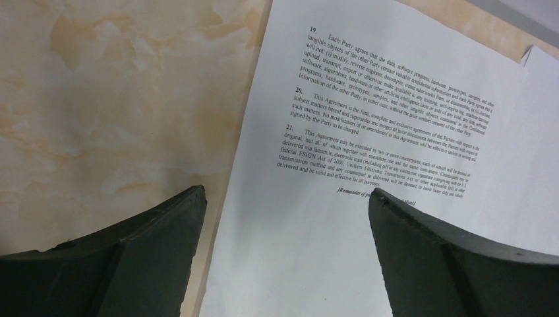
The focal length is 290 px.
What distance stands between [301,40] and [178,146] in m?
0.088

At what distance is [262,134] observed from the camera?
16.1 centimetres

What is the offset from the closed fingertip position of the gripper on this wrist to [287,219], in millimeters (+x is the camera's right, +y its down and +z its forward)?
(2, 18, 26)

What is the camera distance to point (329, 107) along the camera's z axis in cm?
17.3

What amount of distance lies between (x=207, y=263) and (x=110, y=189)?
0.066 metres

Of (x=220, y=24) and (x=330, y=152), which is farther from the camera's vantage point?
(x=330, y=152)

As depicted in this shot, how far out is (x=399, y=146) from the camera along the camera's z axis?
0.648ft

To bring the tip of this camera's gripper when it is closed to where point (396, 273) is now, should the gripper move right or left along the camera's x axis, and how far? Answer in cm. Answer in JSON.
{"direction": "right", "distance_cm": 4.4}

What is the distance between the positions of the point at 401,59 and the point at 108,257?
18.9 cm

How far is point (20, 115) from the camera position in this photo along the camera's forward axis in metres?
0.121

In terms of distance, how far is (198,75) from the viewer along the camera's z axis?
14.3 cm

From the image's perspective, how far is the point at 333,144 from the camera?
0.178 metres

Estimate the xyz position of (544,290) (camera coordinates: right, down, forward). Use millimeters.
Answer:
(46, 23, 49)

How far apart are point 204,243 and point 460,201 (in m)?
0.200

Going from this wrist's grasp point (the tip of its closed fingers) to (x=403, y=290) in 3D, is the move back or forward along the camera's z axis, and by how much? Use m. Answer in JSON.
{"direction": "back", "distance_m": 0.045}

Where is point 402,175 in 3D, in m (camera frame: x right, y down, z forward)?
(0.084, 0.012, 0.203)

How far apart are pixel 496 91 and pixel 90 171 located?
280mm

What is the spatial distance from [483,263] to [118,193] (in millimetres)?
147

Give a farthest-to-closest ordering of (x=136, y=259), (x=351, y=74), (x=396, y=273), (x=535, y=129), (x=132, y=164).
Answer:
(x=535, y=129)
(x=351, y=74)
(x=132, y=164)
(x=396, y=273)
(x=136, y=259)

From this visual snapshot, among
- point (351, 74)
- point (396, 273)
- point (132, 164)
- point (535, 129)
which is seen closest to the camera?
point (396, 273)

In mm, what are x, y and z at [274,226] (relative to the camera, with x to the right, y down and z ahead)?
(-6, 41, 173)

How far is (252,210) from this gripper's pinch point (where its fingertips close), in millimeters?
27

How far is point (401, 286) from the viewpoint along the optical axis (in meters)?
0.106

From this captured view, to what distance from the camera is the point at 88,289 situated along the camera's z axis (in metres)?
0.064

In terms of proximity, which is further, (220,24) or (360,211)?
(360,211)

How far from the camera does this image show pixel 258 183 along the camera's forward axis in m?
0.165

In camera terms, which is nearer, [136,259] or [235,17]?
[136,259]
